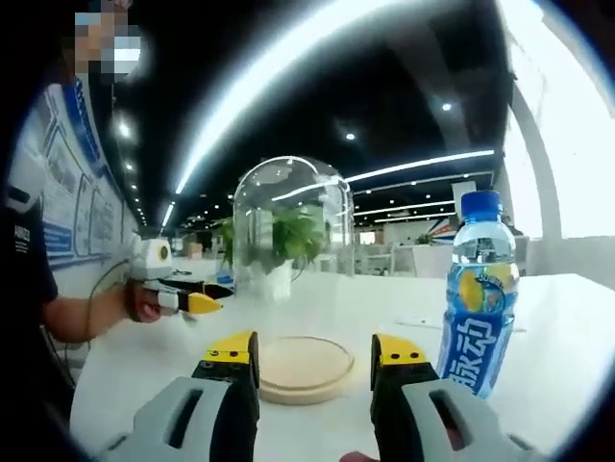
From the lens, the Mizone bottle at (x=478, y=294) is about 0.11 m away.
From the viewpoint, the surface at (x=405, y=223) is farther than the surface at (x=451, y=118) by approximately 2.79 m.
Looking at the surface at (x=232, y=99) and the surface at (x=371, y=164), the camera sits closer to the surface at (x=232, y=99).
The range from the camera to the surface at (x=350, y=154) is 3.34 m.
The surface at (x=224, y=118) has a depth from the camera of 2.31 m.
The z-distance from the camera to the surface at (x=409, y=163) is 3.37 m.
